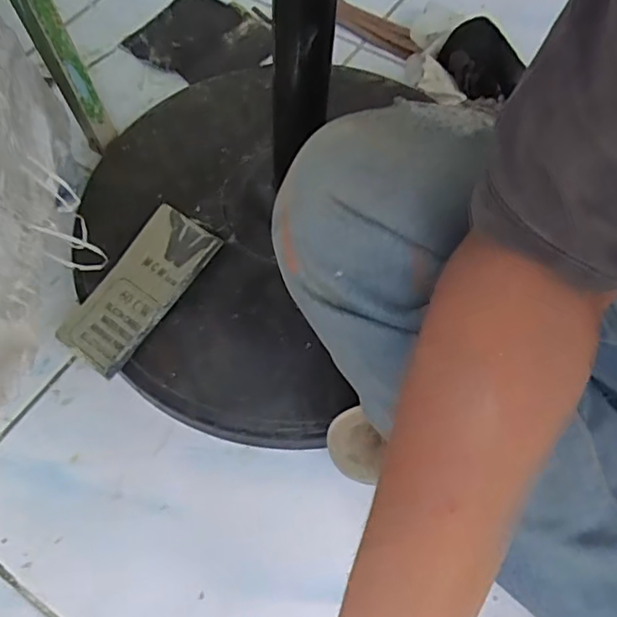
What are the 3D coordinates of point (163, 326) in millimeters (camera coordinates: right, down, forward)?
(-112, 14, 452)

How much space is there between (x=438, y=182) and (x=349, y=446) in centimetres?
19.8

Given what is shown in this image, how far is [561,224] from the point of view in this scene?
0.23 m

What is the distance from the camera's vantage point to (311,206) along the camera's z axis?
0.30m

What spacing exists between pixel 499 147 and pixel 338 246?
0.299ft

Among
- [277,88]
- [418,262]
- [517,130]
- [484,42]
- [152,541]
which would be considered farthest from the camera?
[484,42]

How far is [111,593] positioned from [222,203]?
0.999 feet

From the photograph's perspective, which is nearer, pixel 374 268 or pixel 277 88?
pixel 374 268

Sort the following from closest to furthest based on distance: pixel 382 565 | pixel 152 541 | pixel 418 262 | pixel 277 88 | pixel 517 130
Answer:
pixel 382 565
pixel 517 130
pixel 418 262
pixel 277 88
pixel 152 541

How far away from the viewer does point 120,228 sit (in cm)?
49.5

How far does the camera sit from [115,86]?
62.5 cm

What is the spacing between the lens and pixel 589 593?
1.069 ft

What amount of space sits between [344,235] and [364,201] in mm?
20

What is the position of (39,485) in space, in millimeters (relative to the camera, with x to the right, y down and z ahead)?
(-202, 133, 441)

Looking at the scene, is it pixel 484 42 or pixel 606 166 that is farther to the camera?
pixel 484 42

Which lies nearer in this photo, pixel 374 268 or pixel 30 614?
pixel 374 268

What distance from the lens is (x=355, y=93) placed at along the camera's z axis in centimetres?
57.2

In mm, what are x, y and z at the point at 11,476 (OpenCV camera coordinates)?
(-225, 127, 445)

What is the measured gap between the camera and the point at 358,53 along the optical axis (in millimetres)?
663

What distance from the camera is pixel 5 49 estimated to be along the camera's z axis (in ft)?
1.32

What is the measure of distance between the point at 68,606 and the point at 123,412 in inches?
5.42

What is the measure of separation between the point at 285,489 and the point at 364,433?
7.6 centimetres

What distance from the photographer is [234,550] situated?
41.7 centimetres
